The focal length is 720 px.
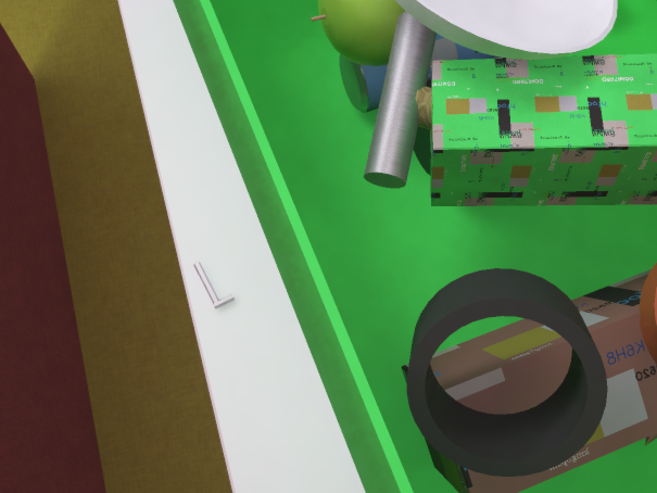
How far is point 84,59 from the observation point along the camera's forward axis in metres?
1.74

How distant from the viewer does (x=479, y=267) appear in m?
0.54

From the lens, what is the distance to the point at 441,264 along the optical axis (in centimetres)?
53.8

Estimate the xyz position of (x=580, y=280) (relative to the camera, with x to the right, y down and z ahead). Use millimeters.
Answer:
(187, 25, 535)

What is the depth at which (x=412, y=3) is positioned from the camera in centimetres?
39.8

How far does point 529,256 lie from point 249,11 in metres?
0.31

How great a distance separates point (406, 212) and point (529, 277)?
19.6cm

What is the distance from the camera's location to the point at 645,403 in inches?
16.78

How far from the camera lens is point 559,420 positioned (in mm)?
363

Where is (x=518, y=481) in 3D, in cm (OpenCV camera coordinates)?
(11.0, 13.6, 41.4)

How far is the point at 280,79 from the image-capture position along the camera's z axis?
59.8 cm

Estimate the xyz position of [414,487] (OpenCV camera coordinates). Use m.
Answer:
(0.057, 0.160, 0.476)

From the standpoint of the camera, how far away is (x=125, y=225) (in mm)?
1574

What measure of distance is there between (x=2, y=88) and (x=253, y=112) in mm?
1197

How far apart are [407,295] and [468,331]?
51 millimetres

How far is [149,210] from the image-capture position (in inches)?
62.55
